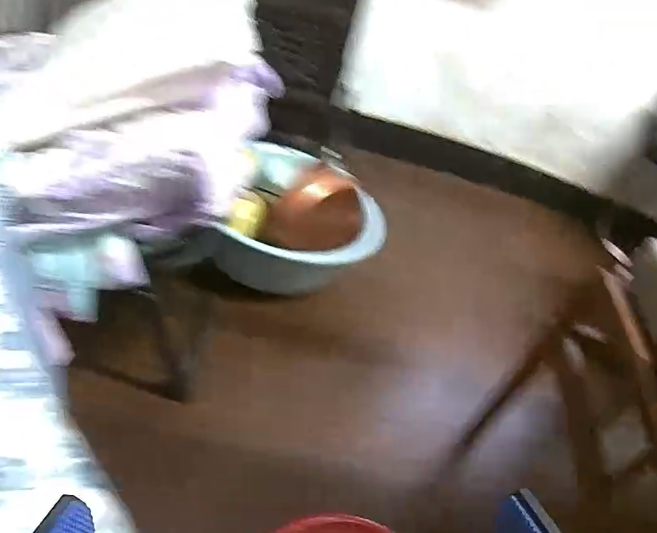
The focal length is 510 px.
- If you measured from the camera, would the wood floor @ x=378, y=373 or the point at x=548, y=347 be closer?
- The point at x=548, y=347
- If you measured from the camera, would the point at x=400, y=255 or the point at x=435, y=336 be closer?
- The point at x=435, y=336
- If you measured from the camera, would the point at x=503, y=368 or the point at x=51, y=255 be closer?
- The point at x=51, y=255
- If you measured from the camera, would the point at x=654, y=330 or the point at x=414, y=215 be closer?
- The point at x=654, y=330
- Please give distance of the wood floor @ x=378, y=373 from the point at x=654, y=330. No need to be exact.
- 0.53 m
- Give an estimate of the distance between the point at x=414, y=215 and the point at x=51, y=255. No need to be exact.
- 1.02 m
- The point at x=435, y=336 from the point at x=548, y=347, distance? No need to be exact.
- 0.36 m
